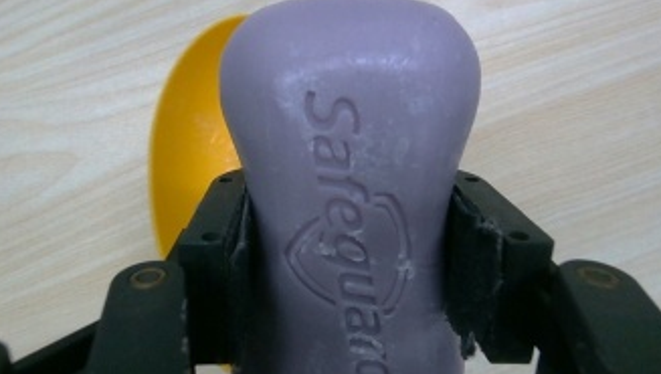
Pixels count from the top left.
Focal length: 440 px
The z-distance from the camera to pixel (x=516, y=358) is 3 inches.
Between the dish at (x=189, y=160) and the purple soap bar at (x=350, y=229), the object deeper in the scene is the dish.
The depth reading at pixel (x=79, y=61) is 8 inches.
